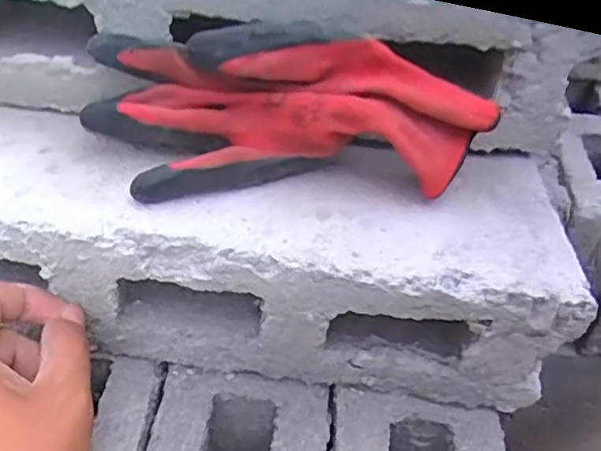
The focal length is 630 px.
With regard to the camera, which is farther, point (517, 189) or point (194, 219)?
point (517, 189)

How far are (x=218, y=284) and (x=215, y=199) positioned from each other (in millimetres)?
47

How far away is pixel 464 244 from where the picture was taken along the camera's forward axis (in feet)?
1.052

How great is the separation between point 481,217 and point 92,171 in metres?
0.211

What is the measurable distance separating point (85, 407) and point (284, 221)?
12.8cm

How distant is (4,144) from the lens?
0.342 m

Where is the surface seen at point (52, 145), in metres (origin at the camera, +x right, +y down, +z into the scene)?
(-0.138, -0.045, 0.349)

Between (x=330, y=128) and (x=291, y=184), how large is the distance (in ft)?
0.129

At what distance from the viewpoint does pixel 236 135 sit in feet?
1.122

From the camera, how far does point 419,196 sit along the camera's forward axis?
34.6cm

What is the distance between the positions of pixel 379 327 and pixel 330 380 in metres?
0.042

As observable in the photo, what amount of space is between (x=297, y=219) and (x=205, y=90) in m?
0.086

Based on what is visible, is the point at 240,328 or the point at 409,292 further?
the point at 240,328

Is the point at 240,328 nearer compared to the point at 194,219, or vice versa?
the point at 194,219

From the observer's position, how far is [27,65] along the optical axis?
0.355 metres

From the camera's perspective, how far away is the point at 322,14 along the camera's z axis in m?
0.328

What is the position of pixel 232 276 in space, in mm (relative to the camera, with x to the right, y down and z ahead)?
(-33, 25, 308)

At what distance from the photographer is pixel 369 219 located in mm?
333

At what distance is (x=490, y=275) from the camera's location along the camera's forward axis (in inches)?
12.03

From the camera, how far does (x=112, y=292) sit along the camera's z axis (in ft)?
1.060

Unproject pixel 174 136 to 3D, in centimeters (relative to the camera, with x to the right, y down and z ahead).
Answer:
(-6.8, -4.8, 33.6)
